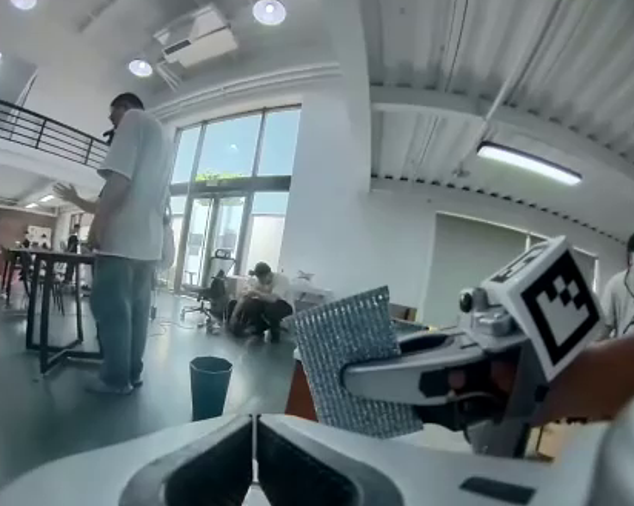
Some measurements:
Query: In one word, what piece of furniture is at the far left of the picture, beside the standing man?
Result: Table
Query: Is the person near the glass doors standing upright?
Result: No, they are crouching.
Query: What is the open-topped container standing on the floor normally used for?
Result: Holding trash
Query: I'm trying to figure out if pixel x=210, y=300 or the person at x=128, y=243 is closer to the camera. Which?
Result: Weighing pixel x=210, y=300 against the person at x=128, y=243 for camera distance, the nearer is the person at x=128, y=243.
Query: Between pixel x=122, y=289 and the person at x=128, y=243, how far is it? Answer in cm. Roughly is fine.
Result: Measured point to point, the person at x=128, y=243 and pixel x=122, y=289 are 25 cm apart.
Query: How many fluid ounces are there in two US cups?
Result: There are 16 fluid ounces in two US cups.
